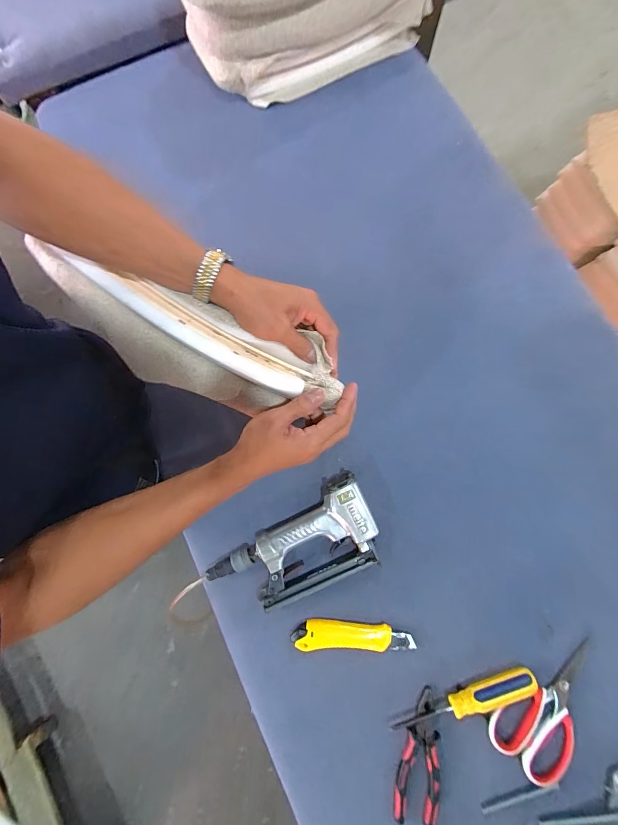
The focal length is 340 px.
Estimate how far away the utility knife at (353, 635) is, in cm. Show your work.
Opposite edges: (290, 636), (412, 635)
True size across the view: about 17.2 cm
Size in the image = sqrt((412 - 290)^2 + (636 - 635)^2) = 122 px
Distance = focal length * true size / size in the image = 340 * 17.2 / 122 = 47.9 cm
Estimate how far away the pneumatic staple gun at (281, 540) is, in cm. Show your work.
Opposite edges: (205, 579), (367, 504)
True size across the view: about 25.6 cm
Size in the image = sqrt((367 - 205)^2 + (579 - 504)^2) = 179 px
Distance = focal length * true size / size in the image = 340 * 25.6 / 179 = 48.6 cm
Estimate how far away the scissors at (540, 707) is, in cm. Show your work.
Opposite edges: (488, 726), (587, 647)
True size across the view: about 16.6 cm
Size in the image = sqrt((587 - 488)^2 + (726 - 647)^2) = 127 px
Distance = focal length * true size / size in the image = 340 * 16.6 / 127 = 44.4 cm
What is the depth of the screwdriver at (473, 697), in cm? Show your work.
Opposite edges: (390, 727), (536, 678)
True size across the view: about 20.2 cm
Size in the image = sqrt((536 - 390)^2 + (727 - 678)^2) = 154 px
Distance = focal length * true size / size in the image = 340 * 20.2 / 154 = 44.6 cm
